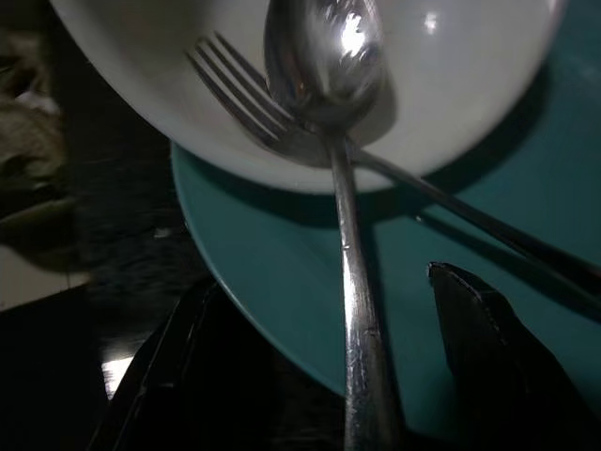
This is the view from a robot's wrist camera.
What's the extra depth of the spot at pixel (505,166) beyond the spot at pixel (388,221)?
The spot at pixel (505,166) sits 23 millimetres further back.
Depth estimate for the spot at pixel (356,374), please.
Estimated at 79 millimetres.
Which one is more in the foreground, the spot at pixel (100,181) or the spot at pixel (337,191)?
The spot at pixel (337,191) is in front.
